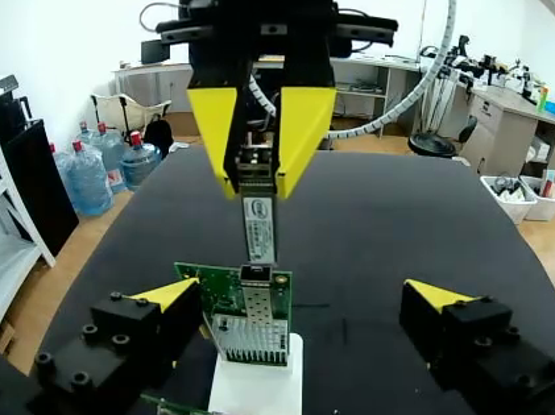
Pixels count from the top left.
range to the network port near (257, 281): 6 inches
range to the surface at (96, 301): 11 inches
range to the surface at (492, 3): 63 inches
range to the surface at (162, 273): 13 inches
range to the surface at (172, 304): 3 inches
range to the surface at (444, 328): 3 inches
